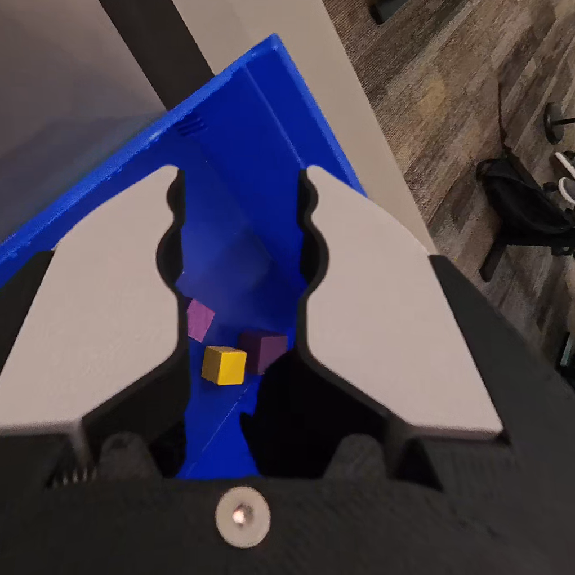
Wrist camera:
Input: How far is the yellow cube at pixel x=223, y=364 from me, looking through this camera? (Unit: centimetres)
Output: I'd estimate 29.7cm.
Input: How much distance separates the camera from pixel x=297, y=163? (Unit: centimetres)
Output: 25.3cm.
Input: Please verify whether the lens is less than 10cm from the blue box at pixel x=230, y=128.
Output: Nope
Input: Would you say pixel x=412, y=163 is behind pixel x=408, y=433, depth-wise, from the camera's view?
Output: Yep
